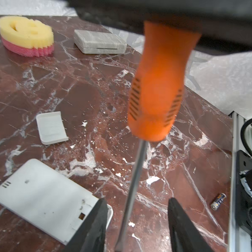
(1) So how far is the counter seen at (x=2, y=87) from the screwdriver seen at (x=156, y=87)?
Solution: 321 mm.
(2) Looking at this photo, what's the depth of the counter seen at (x=2, y=87)?
Solution: 272 mm.
(3) which one closer to camera, the surface at (x=119, y=123) or the screwdriver seen at (x=156, y=87)?
Solution: The screwdriver seen at (x=156, y=87).
